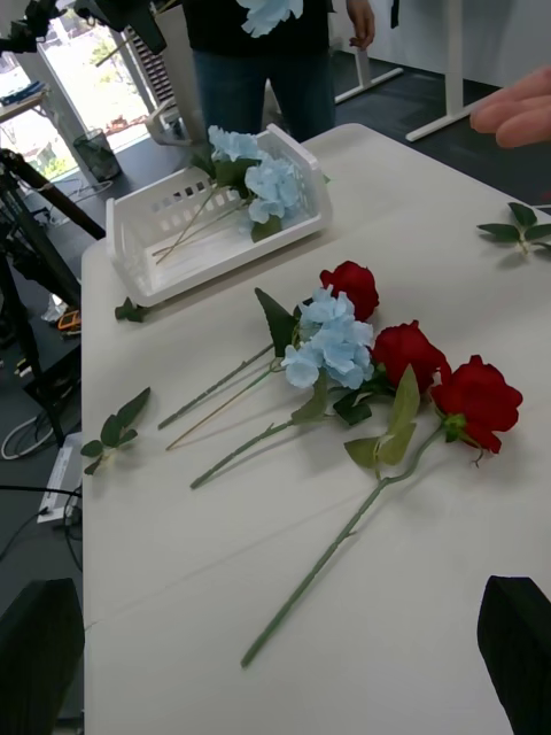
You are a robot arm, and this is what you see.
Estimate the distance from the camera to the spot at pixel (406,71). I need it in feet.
In camera coordinates, the spot at pixel (406,71) has a depth of 10.6 ft.
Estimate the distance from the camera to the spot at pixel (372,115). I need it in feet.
In camera coordinates, the spot at pixel (372,115) has a depth of 9.6 ft.
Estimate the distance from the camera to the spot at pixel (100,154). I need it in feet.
In camera coordinates, the spot at pixel (100,154) has a depth of 12.1 ft.
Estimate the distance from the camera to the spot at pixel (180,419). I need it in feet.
In camera coordinates, the spot at pixel (180,419) has a depth of 1.9 ft.
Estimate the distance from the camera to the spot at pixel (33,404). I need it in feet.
In camera coordinates, the spot at pixel (33,404) has a depth of 6.5 ft.
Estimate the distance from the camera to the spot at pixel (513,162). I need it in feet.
In camera coordinates, the spot at pixel (513,162) has a depth of 6.8 ft.
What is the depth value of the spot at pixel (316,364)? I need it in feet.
Relative to the camera, the spot at pixel (316,364) sits at a depth of 1.5 ft.
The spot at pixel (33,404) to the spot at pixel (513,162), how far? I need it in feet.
Measured in 3D, the distance from the spot at pixel (33,404) to the spot at pixel (513,162) is 8.0 ft.
